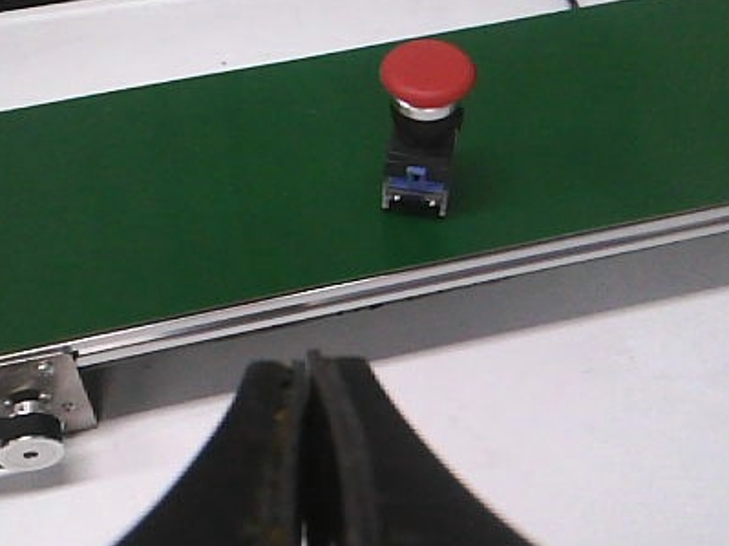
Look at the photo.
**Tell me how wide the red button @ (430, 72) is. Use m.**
~0.037m.

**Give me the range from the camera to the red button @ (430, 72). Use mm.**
~353mm.

